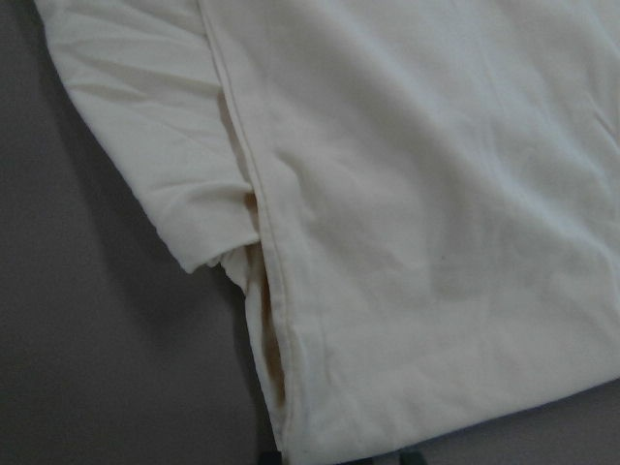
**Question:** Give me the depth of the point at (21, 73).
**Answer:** approx. 15.9 centimeters

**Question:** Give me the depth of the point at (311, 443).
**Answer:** approx. 15.3 centimeters

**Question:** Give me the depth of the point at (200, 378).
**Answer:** approx. 15.5 centimeters

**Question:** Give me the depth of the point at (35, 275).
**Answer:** approx. 14.8 centimeters

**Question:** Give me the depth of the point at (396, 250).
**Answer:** approx. 17.4 centimeters

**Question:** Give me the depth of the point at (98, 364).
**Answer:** approx. 14.8 centimeters

